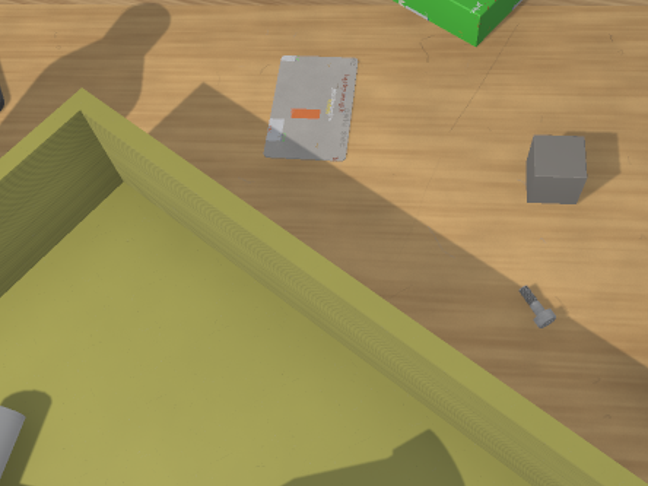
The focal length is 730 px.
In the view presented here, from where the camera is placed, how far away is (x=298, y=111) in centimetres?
49.3

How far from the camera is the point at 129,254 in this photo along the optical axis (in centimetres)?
44.8

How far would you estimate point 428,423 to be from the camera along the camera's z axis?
0.382 meters

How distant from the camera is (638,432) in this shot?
1.222 feet

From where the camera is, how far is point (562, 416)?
38.0 cm

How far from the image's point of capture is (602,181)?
44.7 cm

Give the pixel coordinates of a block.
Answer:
[556, 170]

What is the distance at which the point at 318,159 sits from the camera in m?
0.473

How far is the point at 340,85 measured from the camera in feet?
1.641
